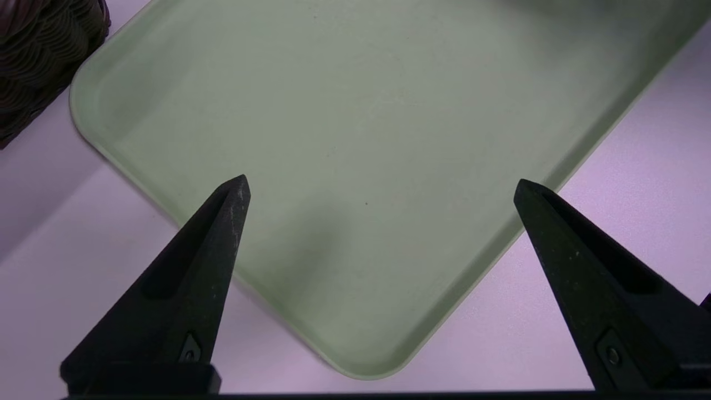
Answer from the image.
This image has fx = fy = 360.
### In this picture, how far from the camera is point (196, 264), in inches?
The camera is 3.2 inches from point (196, 264).

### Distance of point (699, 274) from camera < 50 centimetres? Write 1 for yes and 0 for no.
1

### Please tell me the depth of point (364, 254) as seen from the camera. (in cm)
Its depth is about 23.5 centimetres.

